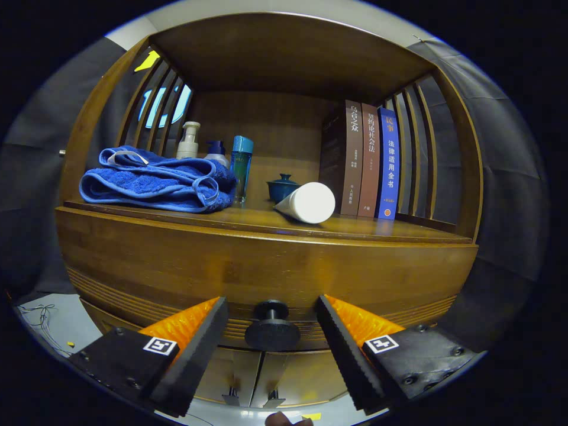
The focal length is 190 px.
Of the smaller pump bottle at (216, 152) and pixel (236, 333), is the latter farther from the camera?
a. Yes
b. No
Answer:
b.
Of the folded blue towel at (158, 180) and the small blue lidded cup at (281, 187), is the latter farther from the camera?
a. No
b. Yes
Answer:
b.
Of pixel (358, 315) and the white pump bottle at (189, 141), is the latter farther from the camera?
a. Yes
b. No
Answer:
a.
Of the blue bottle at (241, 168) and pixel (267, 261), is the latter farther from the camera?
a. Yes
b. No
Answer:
b.
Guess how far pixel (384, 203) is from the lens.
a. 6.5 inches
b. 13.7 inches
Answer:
b.
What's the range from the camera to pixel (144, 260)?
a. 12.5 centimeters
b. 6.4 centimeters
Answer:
a.
